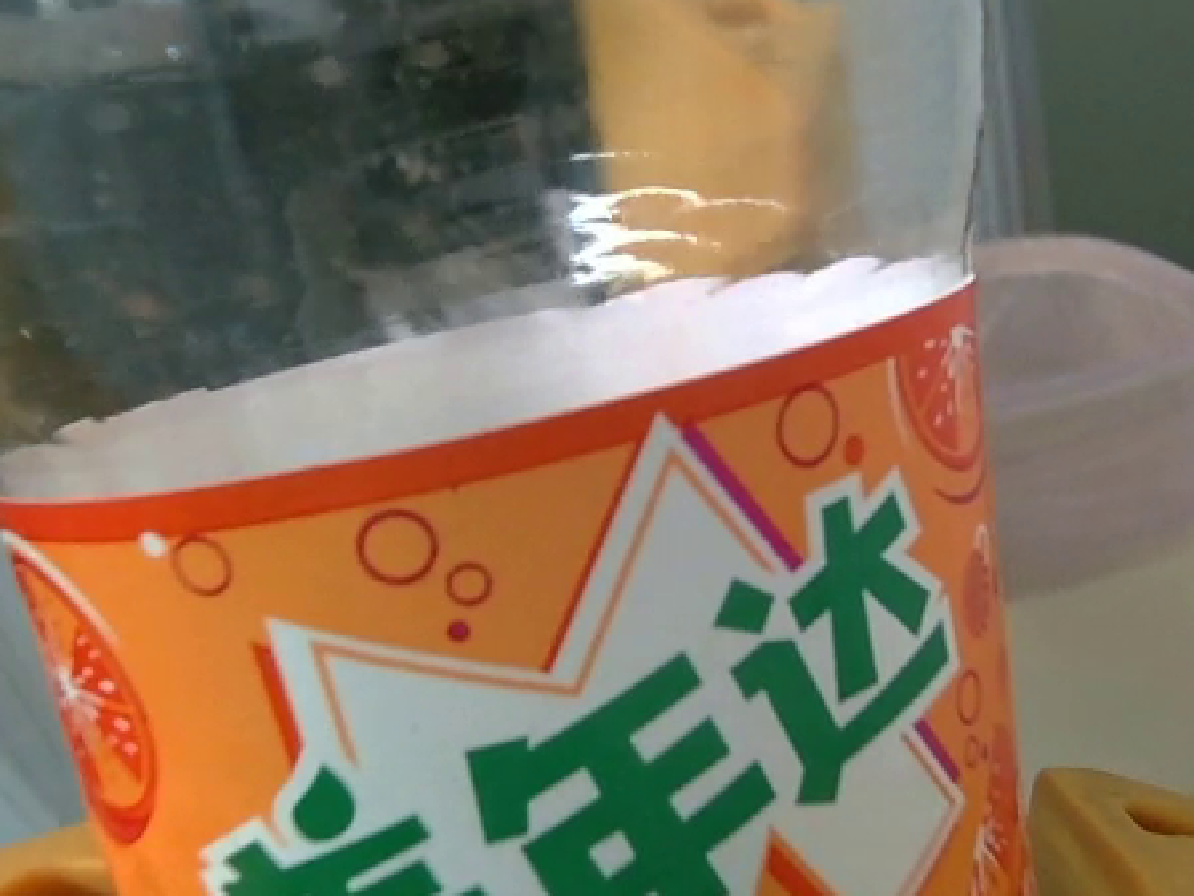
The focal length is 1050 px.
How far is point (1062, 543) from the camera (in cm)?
47.5
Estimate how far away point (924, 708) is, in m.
0.06
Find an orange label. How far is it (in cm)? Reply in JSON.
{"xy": [570, 748], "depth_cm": 5.2}
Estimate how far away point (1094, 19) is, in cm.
236.4
